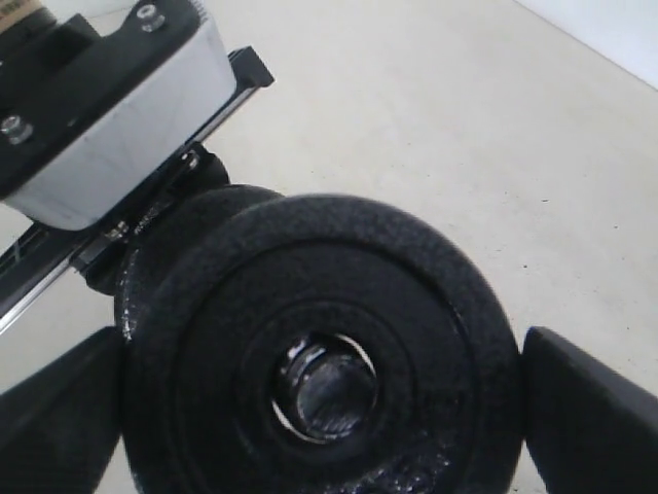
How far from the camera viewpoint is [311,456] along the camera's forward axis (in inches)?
4.49

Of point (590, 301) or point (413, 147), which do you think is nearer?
point (590, 301)

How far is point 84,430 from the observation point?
0.095m

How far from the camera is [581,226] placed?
1.334ft

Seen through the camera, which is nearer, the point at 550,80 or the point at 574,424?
the point at 574,424

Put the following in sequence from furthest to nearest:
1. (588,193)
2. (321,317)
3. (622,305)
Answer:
(588,193)
(622,305)
(321,317)

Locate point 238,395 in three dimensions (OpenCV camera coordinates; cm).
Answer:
(-2.0, 3.8, 11.5)

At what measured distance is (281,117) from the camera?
0.543 m

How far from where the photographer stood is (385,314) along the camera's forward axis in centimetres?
11.4

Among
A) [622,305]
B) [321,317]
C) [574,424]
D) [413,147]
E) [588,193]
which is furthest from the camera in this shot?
[413,147]

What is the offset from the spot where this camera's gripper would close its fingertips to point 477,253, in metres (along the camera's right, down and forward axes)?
(0.117, -0.011, 0.276)

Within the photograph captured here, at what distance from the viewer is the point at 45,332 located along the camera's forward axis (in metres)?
0.384

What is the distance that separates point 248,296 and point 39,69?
0.080m

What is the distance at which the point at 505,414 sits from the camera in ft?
0.373

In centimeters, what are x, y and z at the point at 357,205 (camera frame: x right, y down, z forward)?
(0.7, -0.5, 11.2)

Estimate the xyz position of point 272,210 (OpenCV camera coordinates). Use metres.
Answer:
(-0.012, -0.004, 0.112)

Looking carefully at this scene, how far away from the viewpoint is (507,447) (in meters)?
0.113

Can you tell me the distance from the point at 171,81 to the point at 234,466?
86 millimetres

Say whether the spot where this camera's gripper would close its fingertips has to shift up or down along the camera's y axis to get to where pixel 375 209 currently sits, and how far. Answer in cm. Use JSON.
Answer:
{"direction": "up", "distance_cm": 3.6}

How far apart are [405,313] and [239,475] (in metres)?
0.051

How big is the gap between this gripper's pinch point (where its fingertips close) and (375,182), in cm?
35.3

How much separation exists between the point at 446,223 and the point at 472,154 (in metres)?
0.096

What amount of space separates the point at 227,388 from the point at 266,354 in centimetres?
1.1

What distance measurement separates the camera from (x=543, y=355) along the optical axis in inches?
4.12

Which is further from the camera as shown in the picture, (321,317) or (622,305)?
(622,305)

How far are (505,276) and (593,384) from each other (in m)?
0.304

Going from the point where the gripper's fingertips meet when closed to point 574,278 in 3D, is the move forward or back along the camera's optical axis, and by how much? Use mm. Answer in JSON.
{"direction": "forward", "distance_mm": 253}
